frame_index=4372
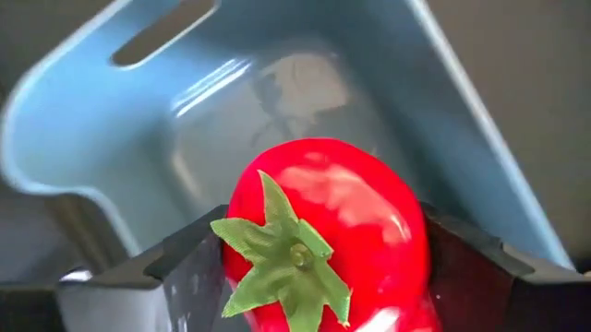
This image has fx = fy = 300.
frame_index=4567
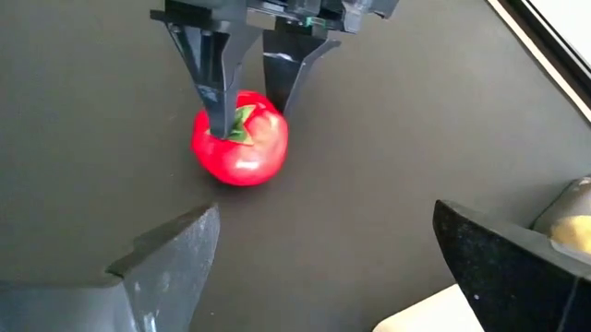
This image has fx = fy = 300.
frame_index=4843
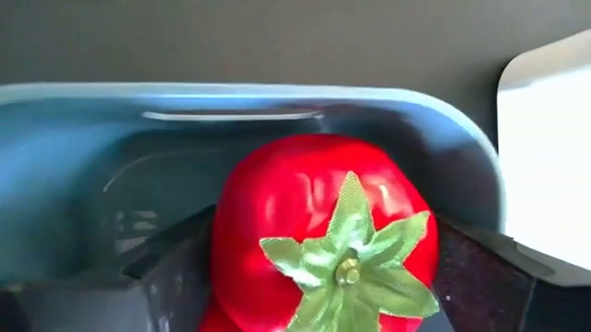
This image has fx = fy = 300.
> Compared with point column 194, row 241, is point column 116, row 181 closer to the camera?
No
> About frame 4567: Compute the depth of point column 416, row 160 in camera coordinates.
11.3 inches
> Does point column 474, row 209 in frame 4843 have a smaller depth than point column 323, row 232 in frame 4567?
Yes
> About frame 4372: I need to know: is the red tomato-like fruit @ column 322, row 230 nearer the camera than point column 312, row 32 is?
Yes
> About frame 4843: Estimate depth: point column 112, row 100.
2.5 inches
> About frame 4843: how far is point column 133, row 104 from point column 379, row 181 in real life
2.6 inches
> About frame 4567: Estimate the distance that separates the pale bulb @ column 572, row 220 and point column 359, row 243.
7.4 inches
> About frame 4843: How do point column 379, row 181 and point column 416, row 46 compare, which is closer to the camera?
Point column 379, row 181
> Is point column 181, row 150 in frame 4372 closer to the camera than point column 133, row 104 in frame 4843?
No
